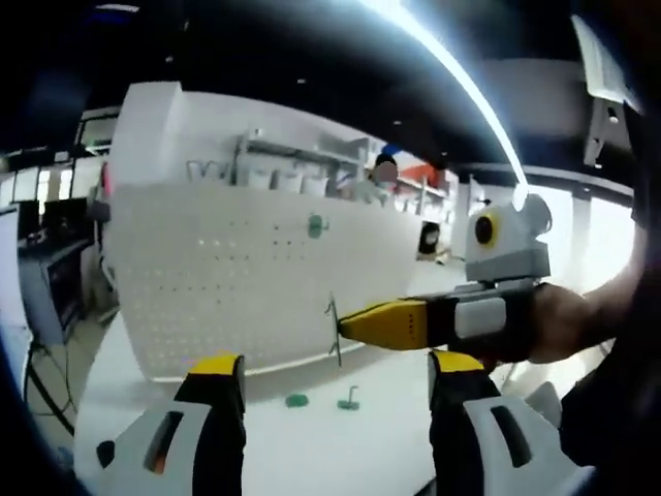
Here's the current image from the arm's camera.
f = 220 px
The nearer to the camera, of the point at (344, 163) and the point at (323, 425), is the point at (323, 425).
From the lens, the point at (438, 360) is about 3.6 inches away.
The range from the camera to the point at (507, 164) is 130.8 inches.
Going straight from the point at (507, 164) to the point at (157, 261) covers 211.8 inches.
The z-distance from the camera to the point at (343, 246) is 18.0 inches.
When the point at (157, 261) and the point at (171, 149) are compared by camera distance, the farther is the point at (171, 149).
